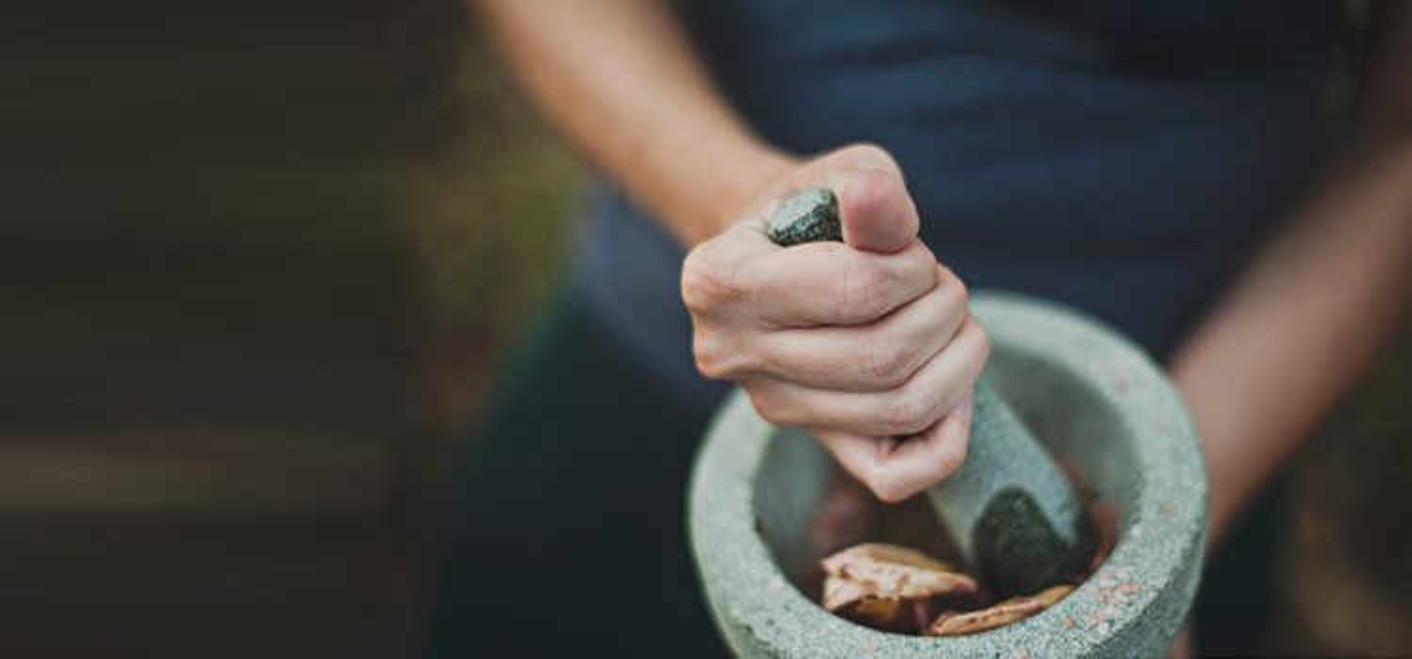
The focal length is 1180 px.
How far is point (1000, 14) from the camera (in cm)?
44.7
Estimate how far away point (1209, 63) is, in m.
0.451
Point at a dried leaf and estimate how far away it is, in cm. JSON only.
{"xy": [889, 586], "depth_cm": 33.1}
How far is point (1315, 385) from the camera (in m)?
0.442
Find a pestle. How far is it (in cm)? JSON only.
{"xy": [994, 471], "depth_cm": 35.4}
